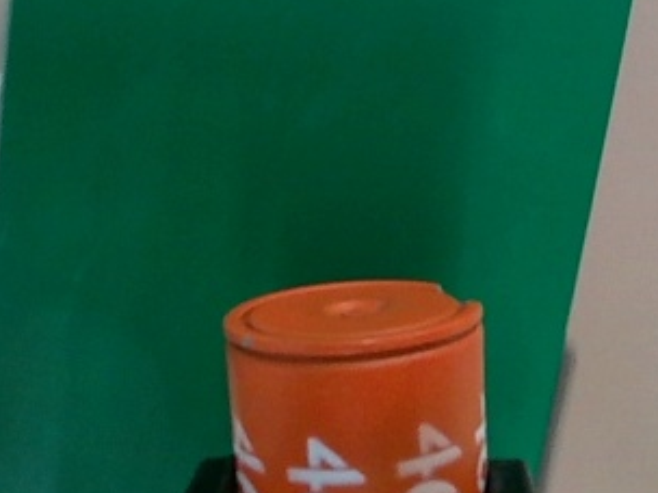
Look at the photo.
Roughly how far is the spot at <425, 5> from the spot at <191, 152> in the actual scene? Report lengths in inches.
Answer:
Around 2.5 in.
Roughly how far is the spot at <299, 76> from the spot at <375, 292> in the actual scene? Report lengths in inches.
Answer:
Around 2.3 in.
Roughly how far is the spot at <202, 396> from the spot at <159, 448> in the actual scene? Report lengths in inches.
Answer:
Around 0.6 in.
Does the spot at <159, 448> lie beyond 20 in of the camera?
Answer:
Nope.
